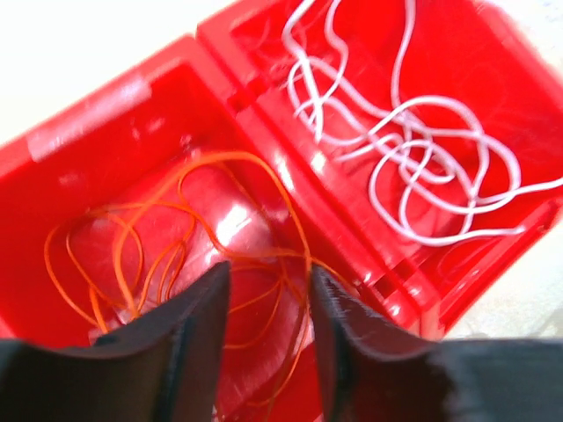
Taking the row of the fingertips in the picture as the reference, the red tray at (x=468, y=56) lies above it.
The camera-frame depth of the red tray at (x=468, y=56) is 17.1 cm.
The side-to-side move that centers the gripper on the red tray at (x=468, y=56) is 10.0 cm to the right.
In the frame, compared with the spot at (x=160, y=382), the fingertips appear higher.
